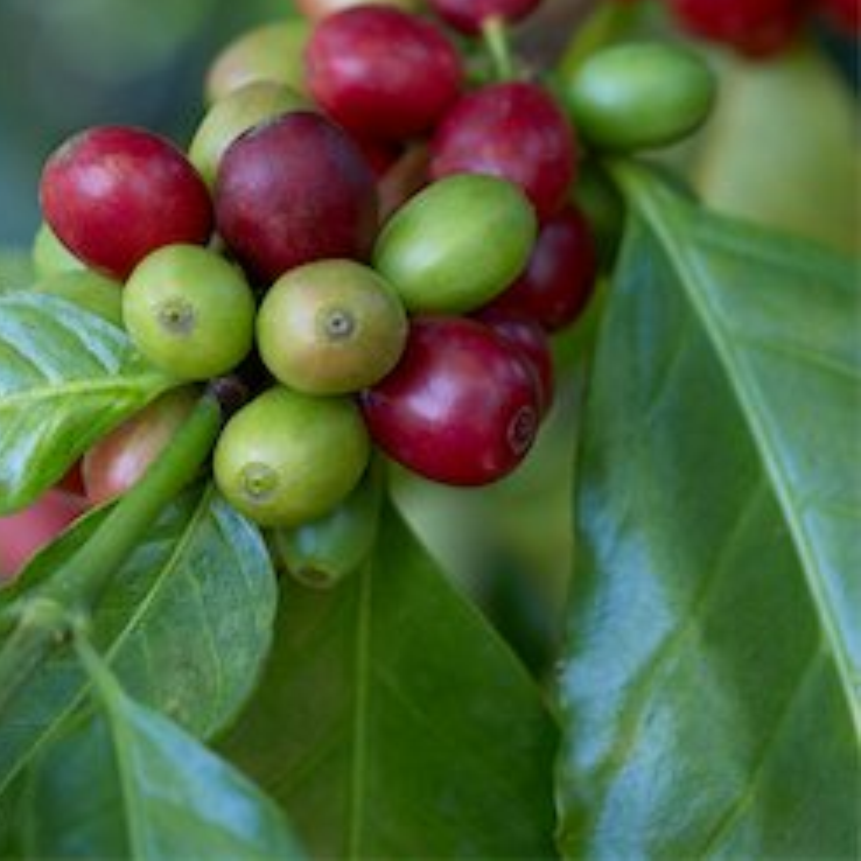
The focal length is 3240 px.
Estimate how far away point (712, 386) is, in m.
0.330
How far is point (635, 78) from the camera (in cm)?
33.3
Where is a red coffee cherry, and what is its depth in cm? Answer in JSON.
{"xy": [453, 404], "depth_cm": 29.0}
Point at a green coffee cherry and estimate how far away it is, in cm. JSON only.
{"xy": [292, 456], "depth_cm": 28.6}
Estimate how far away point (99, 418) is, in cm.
29.3
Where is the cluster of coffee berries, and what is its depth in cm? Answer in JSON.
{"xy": [362, 225], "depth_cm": 29.9}
